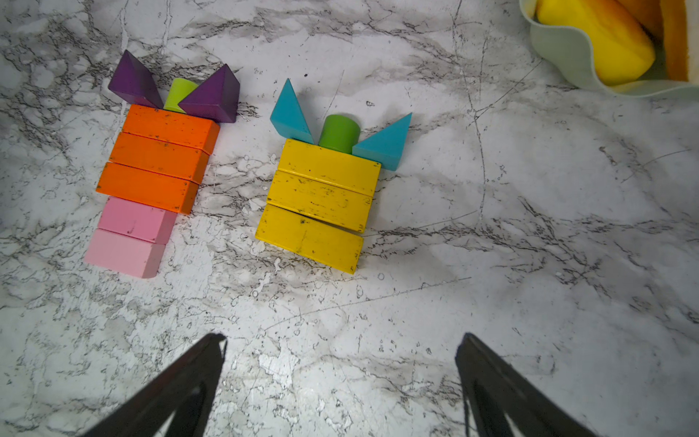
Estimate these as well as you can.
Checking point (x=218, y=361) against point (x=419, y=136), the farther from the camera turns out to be point (x=419, y=136).
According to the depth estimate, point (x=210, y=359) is 3.5 inches from the camera.
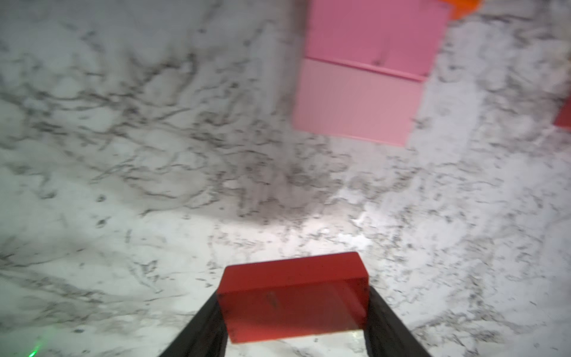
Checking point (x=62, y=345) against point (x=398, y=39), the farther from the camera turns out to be point (x=62, y=345).
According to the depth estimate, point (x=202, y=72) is 3.8 inches from the camera.
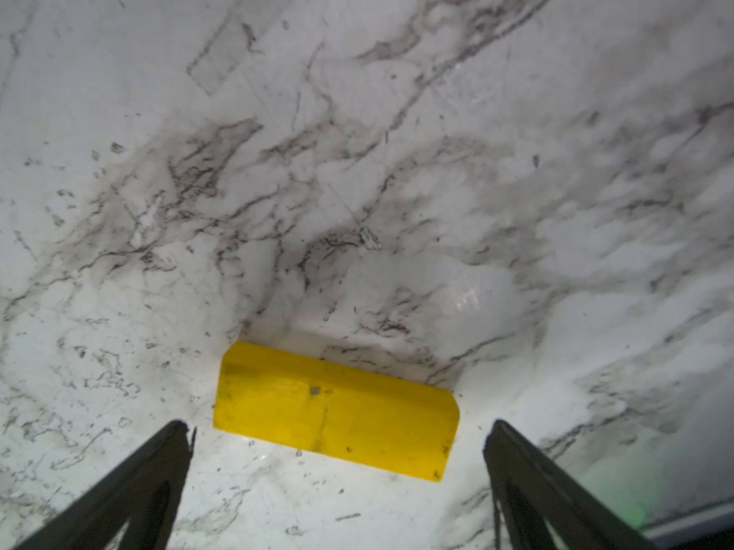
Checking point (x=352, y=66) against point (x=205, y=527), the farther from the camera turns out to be point (x=205, y=527).
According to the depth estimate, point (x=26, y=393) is 5.0 inches from the camera.
